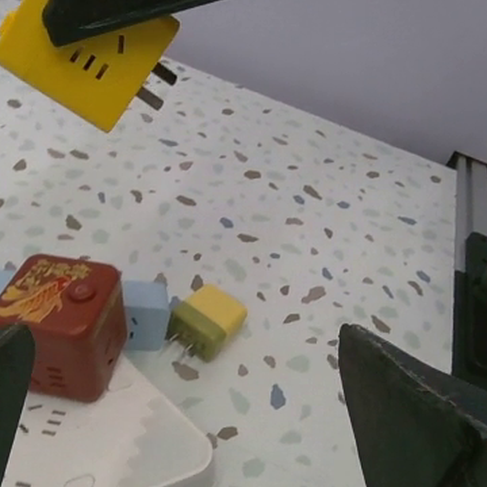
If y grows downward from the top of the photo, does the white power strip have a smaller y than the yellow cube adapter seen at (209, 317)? no
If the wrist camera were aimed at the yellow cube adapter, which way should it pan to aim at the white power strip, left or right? left
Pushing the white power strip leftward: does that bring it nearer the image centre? no
